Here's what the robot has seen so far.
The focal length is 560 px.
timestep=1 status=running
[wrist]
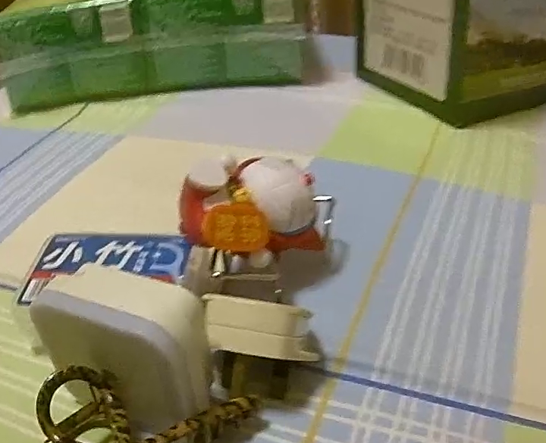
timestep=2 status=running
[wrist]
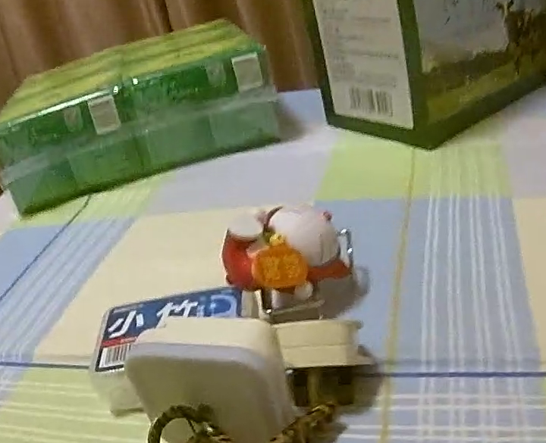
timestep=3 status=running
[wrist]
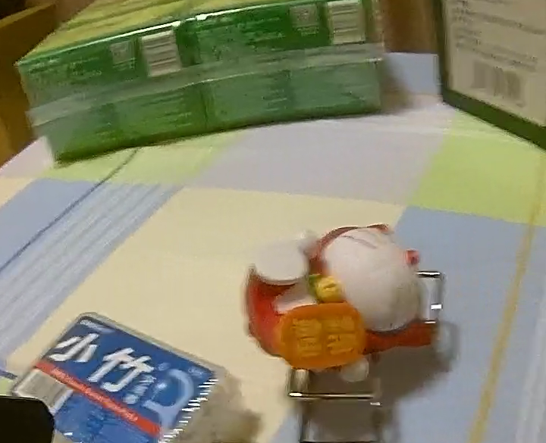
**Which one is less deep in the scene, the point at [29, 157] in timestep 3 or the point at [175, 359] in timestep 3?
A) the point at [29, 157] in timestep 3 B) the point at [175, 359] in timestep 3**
B) the point at [175, 359] in timestep 3

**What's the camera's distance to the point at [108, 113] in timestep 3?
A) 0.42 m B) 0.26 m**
A) 0.42 m

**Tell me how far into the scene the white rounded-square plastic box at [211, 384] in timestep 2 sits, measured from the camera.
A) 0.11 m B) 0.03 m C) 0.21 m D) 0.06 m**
C) 0.21 m

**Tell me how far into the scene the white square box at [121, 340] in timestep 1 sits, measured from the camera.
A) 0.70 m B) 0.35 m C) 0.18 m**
C) 0.18 m

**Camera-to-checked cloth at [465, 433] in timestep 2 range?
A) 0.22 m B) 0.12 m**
A) 0.22 m

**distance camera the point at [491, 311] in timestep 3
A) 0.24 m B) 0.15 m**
A) 0.24 m

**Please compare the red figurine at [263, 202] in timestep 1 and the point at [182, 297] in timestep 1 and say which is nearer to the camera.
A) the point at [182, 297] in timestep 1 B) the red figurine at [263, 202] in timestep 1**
A) the point at [182, 297] in timestep 1

